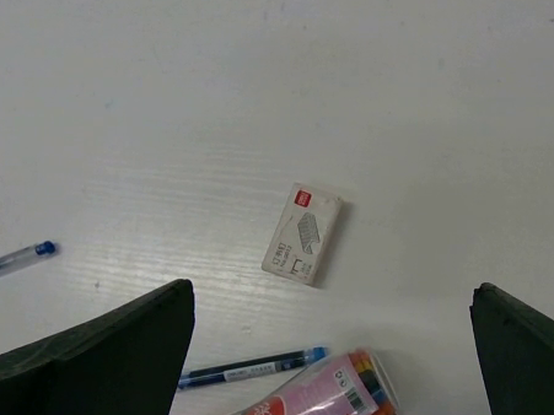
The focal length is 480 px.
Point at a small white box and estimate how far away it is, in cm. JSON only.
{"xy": [299, 243], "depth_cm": 27.5}
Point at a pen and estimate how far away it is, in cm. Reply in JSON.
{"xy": [253, 368], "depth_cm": 27.1}
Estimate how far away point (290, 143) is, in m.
0.303
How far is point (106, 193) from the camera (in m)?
0.306
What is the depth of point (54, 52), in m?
0.329
